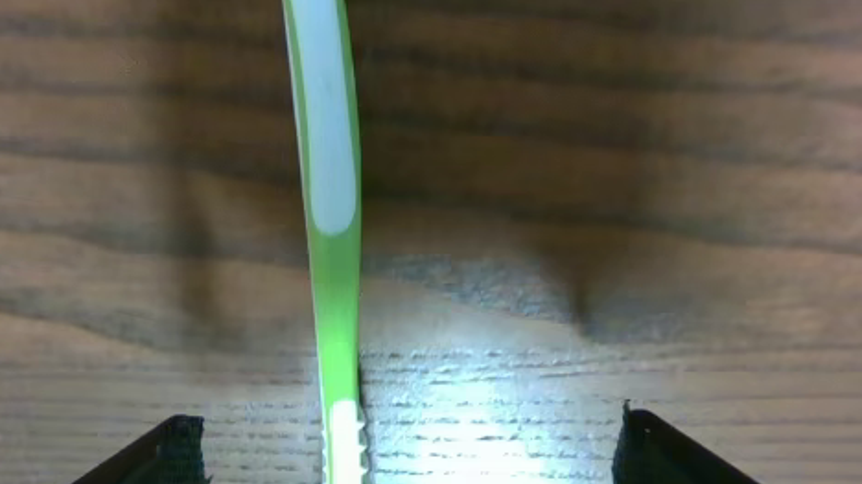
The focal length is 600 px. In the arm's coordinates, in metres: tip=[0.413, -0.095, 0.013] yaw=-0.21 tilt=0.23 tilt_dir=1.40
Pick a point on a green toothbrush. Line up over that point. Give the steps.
Green toothbrush: pixel (315, 37)
Spot straight below the gripper: (393, 380)
Gap right in the picture ≈ -0.014 m
Gap up in the picture ≈ 0.064 m
Picture right, in the arm's axes = (cos(yaw), sin(yaw)) = (cos(-0.21), sin(-0.21)) = (0.978, -0.208)
Picture up, in the arm's axes = (-sin(yaw), cos(yaw)) = (0.208, 0.978)
Move = gap right × picture right + gap up × picture up = -0.014 × (0.978, -0.208) + 0.064 × (0.208, 0.978) = (0.000, 0.066) m
Goal = tip + move = (0.413, -0.095) + (0.000, 0.066) = (0.413, -0.029) m
Distance to move = √(0.000² + 0.066²) = 0.066 m
Lined up before moving (within 0.02 m)? 0.066 ≥ 0.02, so no
